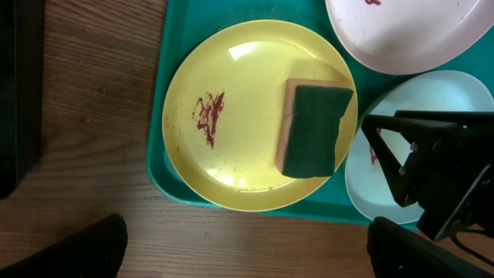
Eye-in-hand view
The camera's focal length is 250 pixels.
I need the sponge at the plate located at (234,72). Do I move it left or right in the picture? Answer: Left
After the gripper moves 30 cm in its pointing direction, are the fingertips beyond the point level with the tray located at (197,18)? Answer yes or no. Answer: Yes
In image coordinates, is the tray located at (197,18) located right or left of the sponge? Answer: Left
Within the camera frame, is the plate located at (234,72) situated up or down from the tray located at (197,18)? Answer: Down
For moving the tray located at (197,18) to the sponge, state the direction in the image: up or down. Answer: Down
